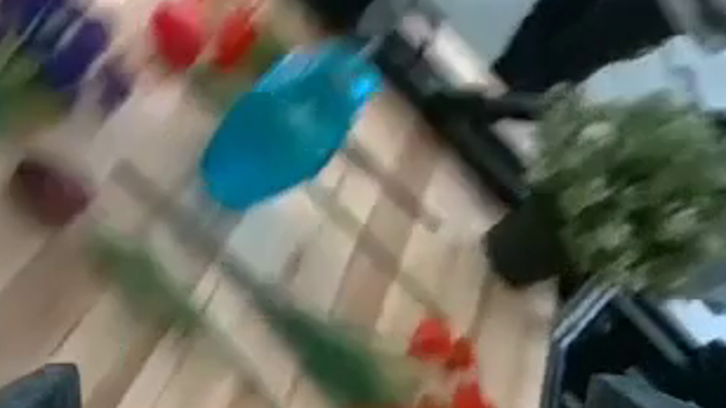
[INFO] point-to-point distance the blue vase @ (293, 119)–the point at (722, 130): 0.384m
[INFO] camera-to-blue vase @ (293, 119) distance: 0.478m
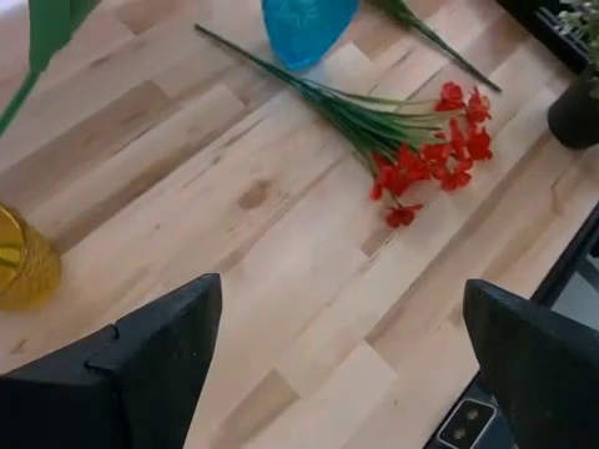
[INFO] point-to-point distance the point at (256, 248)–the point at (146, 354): 0.285m
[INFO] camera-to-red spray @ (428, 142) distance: 0.381m
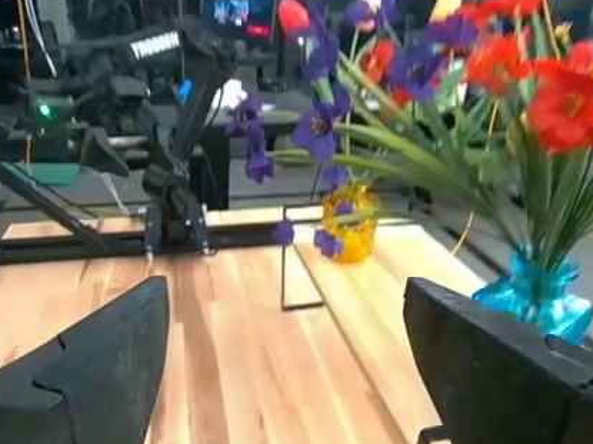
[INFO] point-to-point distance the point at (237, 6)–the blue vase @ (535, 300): 1.311m
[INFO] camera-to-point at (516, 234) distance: 0.351m
